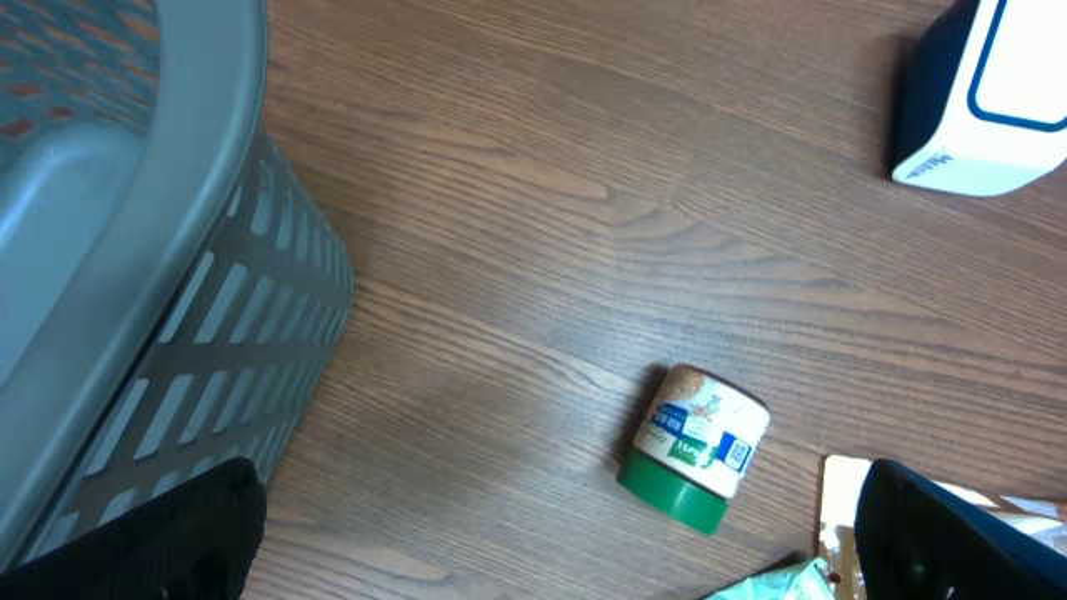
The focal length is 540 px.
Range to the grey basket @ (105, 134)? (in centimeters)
About 34.1 centimeters from the camera.
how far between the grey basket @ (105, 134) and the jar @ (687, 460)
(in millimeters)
Roughly 412 millimeters in a straight line.
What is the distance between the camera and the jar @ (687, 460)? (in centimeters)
It's 30.6 centimeters away.
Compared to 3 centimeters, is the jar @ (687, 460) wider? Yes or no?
Yes.
